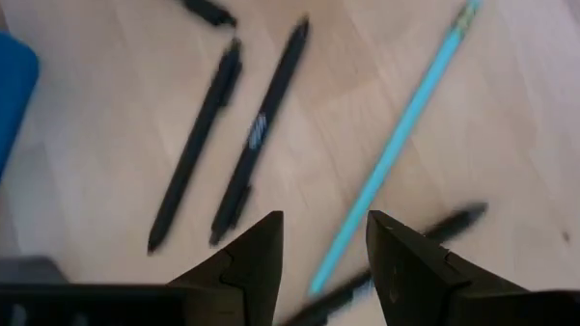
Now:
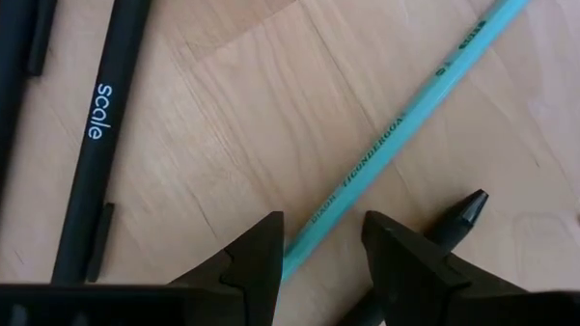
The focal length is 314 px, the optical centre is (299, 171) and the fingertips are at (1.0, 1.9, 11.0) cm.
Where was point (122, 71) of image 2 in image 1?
[271, 113]
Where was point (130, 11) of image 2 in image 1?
[282, 81]
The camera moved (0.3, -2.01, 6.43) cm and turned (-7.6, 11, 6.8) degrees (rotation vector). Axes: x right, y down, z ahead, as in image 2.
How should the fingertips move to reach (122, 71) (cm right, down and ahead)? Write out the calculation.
Same point in image 1: (271, 113)
Lens distortion: small
With the camera's turn undone = (271, 113) rotated by (7.6, -11, -6.8) degrees = (196, 73)
Disparity in x = 196 − 122 = 74 px
Pixels from centre = 196 − 299 = -103 px
Depth = (focal length × move right − pixels from centre × move ahead) / disparity = (314 × 0.3 − (-103) × 6.43) / 74 = (94.2 − (-662.29)) / 74 = 756.49 / 74 = 10.2 cm
Right of the camera = (x − centre x) × depth / focal length = (122 − 299) × 10.2 / 314 = -5.7 cm
Down from the camera = (y − centre y) × depth / focal length = (71 − 171) × 10.2 / 314 = -3.2 cm
Offset = (right, down, depth) − fingertips = (-5.7, -3.2, 10.2) − (1.0, 1.9, 11.0) = (-6.7, -5.1, -0.8) cm
Between the fingers? no
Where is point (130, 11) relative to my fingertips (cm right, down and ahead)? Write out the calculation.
Same point in image 1: (282, 81)
Lens distortion: small
With the camera's turn undone = (282, 81) rotated by (7.6, -11, -6.8) degrees = (204, 37)
Disparity in x = 204 − 130 = 74 px
Pixels from centre = 204 − 299 = -95 px
Depth = (focal length × move right − pixels from centre × move ahead) / disparity = (314 × 0.3 − (-95) × 6.43) / 74 = (94.2 − (-610.85)) / 74 = 705.05 / 74 = 9.5 cm
Right of the camera = (x − centre x) × depth / focal length = (130 − 299) × 9.5 / 314 = -5.1 cm
Down from the camera = (y − centre y) × depth / focal length = (11 − 171) × 9.5 / 314 = -4.8 cm
Offset = (right, down, depth) − fingertips = (-5.1, -4.8, 9.5) − (1.0, 1.9, 11.0) = (-6.1, -6.7, -1.5) cm
Between the fingers? no
